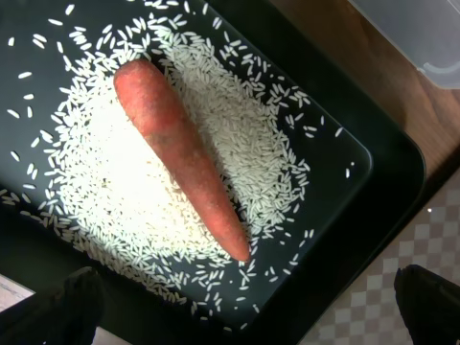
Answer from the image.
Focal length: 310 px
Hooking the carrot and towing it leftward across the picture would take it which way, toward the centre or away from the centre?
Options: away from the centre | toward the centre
away from the centre
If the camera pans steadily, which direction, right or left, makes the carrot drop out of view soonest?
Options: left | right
right
